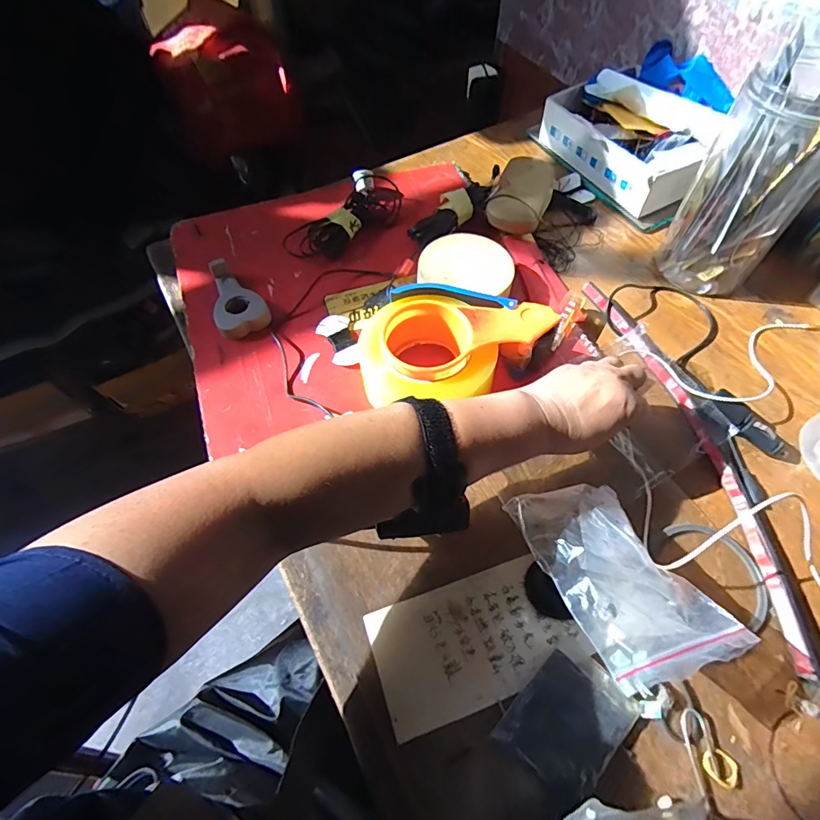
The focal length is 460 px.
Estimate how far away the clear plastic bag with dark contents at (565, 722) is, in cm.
29.8
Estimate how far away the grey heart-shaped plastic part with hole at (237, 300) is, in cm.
47.2
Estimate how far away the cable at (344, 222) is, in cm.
53.9
